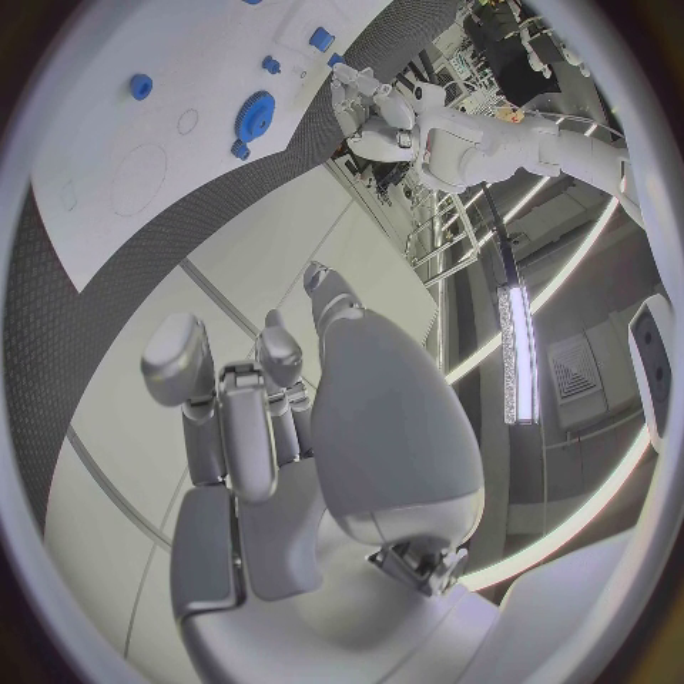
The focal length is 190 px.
Query: Depth of the spot at (482, 372) minus depth of the spot at (247, 238)? (in millimetres)
Result: roughly 1083 mm
Query: Depth of the spot at (272, 301) minus depth of the spot at (173, 264)? (in millimetres)
Result: roughly 764 mm
Query: Depth of the spot at (443, 288) minus depth of the spot at (291, 274)? (in millimetres)
Result: roughly 1467 mm
